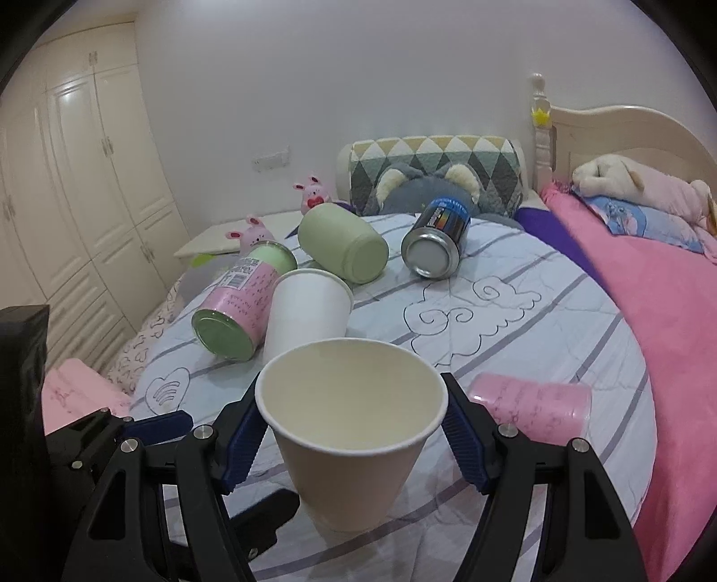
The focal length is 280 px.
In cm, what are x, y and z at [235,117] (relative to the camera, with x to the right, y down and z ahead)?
(-62.3, -100.0, 110.2)

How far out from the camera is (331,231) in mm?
302

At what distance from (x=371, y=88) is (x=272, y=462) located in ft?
4.110

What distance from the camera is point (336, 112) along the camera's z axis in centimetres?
99.7

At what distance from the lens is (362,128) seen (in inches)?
40.31

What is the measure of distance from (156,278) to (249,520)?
199.6cm

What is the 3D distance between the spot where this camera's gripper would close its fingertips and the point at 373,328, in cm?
12.3

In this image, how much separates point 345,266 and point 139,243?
182.3 cm

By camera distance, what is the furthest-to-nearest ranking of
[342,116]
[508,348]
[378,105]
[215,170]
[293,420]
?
[215,170] > [342,116] > [378,105] > [508,348] > [293,420]

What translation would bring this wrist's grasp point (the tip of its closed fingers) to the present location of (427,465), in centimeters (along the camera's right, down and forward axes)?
(4.3, 6.0, 1.5)

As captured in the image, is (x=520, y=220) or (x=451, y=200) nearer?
(x=451, y=200)

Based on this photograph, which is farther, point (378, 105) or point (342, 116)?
point (342, 116)

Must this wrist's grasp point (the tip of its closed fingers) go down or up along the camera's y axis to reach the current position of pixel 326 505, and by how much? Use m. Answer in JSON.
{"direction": "down", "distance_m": 0.047}

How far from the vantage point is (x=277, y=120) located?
1.083 meters

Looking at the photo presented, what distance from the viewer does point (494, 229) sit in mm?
357

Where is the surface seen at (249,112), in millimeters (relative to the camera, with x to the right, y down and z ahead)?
(-531, -989, 1074)

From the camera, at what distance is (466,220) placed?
0.312 meters

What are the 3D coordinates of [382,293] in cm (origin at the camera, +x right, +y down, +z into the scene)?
(2.9, -1.4, 29.0)

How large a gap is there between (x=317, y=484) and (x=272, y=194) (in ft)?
5.043

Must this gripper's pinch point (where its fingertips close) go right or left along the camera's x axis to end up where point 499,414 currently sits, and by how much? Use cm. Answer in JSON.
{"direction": "right", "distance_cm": 6.7}

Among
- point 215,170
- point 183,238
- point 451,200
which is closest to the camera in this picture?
point 451,200

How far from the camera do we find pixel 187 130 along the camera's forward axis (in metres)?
1.199

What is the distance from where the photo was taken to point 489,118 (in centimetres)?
82.0

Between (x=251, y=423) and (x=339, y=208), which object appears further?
(x=339, y=208)

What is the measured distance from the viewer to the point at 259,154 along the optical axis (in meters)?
1.236

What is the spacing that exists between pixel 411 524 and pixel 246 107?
1582 millimetres

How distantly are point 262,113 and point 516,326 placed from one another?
1427mm
